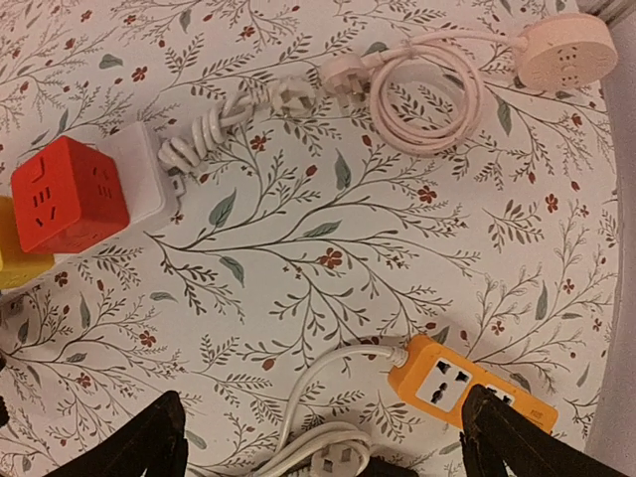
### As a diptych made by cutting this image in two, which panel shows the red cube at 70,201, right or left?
left

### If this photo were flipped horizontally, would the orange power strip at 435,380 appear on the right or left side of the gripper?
left

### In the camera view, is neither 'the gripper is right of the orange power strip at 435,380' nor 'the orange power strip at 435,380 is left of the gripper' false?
no

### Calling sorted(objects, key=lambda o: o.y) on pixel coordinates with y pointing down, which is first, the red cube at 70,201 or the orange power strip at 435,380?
the red cube

